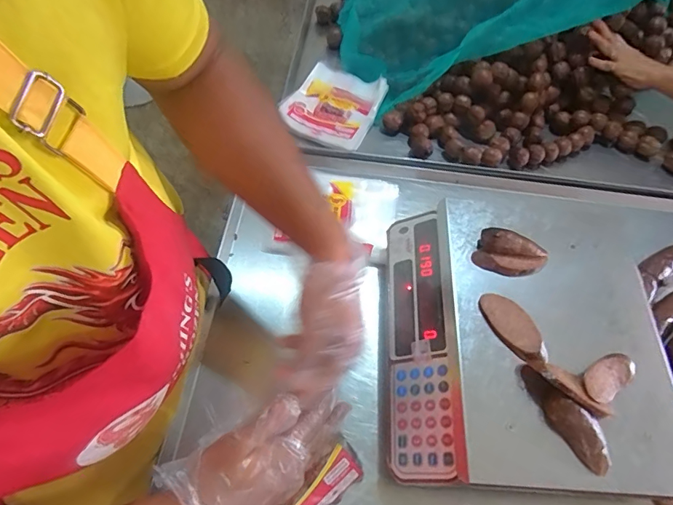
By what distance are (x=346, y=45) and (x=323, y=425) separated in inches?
28.41

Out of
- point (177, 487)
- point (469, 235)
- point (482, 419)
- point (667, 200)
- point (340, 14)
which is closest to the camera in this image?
point (177, 487)

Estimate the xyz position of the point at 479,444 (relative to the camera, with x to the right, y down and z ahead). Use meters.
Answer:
(0.148, 0.197, 0.461)

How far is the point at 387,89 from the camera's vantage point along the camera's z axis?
2.705 feet

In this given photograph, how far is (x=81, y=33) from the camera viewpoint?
0.242 meters

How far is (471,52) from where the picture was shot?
811mm

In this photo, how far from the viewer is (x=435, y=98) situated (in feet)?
2.654

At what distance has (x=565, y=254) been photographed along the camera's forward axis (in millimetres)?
593

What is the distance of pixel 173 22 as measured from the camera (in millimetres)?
337

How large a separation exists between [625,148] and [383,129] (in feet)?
1.486

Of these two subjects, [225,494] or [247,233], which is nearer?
[225,494]

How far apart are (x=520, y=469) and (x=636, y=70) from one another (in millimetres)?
725

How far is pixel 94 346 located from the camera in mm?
311

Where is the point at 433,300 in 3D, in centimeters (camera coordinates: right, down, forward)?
(12.6, 6.2, 57.9)

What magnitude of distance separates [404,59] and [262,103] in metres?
0.498

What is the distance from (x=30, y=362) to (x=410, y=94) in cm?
72.3

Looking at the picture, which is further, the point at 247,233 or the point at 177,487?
the point at 247,233

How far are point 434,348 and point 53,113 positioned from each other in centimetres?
45.6

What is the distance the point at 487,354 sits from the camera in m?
0.511

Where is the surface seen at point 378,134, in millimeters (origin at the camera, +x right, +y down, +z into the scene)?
(76, -212, 808)

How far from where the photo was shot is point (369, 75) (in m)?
0.872

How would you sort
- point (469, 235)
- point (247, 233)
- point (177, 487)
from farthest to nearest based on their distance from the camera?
point (247, 233), point (469, 235), point (177, 487)

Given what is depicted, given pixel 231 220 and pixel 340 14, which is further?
pixel 340 14
